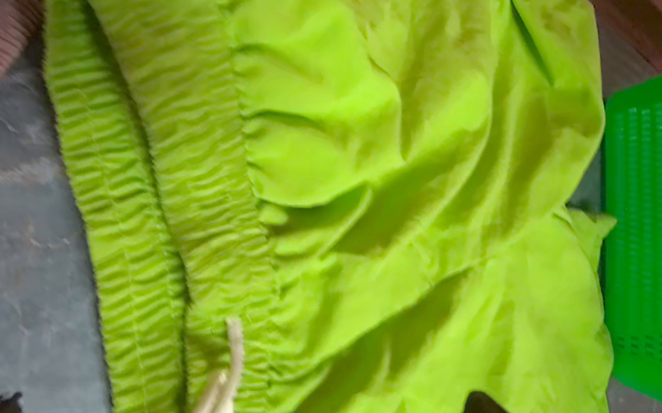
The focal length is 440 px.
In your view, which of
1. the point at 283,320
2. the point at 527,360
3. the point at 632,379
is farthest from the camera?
the point at 632,379

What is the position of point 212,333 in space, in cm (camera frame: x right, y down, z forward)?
(-5.8, 5.7, 21.0)

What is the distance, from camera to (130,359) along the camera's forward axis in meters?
0.19

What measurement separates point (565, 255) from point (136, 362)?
392 mm

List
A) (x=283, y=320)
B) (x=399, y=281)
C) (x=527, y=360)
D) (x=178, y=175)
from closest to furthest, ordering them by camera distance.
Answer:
(x=178, y=175) < (x=283, y=320) < (x=399, y=281) < (x=527, y=360)

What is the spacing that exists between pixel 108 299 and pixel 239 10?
0.13 meters

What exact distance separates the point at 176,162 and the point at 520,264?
1.044 ft

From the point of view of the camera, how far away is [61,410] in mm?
174

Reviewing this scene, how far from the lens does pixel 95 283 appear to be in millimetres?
184

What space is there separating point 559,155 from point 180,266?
337 millimetres

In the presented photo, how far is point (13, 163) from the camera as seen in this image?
0.522ft

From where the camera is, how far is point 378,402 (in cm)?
27.1

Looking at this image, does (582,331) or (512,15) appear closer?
(512,15)

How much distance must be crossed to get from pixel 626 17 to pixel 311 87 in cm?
59.7

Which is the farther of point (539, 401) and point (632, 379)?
point (632, 379)

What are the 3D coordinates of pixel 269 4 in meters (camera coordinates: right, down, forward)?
(-0.029, -0.086, 0.194)

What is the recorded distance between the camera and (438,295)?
33.0cm

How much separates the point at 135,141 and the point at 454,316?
0.791ft

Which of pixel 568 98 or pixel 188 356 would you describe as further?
pixel 568 98

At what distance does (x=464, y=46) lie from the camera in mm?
345

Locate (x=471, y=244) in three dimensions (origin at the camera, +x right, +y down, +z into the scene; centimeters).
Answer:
(9.8, 2.5, 35.4)

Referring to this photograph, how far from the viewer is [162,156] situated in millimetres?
180

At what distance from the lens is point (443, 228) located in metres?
0.35
